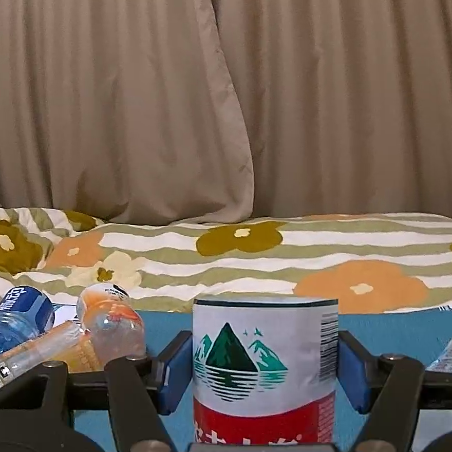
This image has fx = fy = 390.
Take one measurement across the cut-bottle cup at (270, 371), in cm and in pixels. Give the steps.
Actual size ≈ 4.7 cm
Opposite edges: (193, 371), (336, 372)
Size in the image = sqrt((336 - 193)^2 + (372 - 371)^2) = 143 px
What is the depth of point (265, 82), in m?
1.348
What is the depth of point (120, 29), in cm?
125.4
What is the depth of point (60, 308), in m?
0.429
